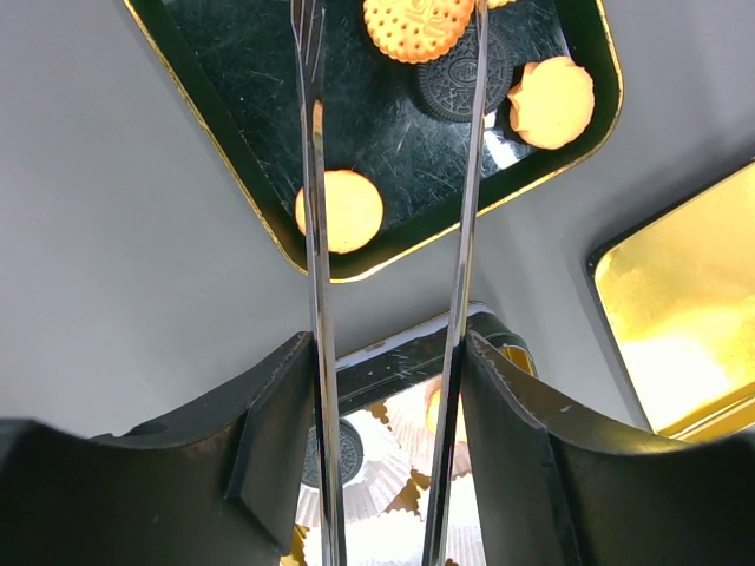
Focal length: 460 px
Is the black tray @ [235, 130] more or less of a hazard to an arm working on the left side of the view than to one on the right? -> more
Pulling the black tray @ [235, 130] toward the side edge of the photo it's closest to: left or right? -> left
